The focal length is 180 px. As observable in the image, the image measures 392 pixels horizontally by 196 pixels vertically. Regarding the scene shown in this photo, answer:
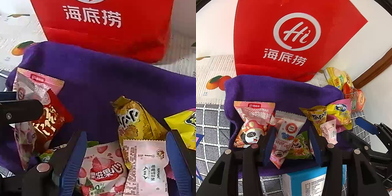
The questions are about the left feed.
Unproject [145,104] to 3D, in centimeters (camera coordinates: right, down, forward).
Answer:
(6.7, 1.0, 25.1)

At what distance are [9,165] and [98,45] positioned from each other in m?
0.226

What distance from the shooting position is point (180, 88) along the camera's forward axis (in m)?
0.235

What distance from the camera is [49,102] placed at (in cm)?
23.1

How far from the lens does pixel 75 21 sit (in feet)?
0.860

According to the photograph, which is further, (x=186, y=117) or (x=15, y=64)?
(x=15, y=64)

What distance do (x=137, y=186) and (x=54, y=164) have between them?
0.133 m

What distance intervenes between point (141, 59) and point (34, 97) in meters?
0.175

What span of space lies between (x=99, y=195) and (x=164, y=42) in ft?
0.724

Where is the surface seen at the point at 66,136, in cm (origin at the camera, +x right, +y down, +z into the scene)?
(-4.5, 5.4, 24.6)

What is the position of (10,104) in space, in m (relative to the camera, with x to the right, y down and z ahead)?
(-0.071, 0.006, 0.133)

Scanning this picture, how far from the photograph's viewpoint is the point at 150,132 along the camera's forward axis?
0.198 metres

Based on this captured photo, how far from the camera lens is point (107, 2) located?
205mm

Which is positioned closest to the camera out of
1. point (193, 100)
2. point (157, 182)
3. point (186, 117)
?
point (157, 182)

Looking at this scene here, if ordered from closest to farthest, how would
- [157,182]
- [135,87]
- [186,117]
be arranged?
[157,182] → [186,117] → [135,87]

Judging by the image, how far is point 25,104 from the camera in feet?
0.474

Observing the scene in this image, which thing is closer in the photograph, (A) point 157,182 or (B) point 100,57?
(A) point 157,182

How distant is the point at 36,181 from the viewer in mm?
69

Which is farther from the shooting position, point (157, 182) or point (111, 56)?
point (111, 56)

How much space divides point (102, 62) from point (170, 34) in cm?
16.5

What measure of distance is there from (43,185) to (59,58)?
0.826 feet

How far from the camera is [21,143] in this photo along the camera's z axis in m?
0.190

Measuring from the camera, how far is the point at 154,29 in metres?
0.217
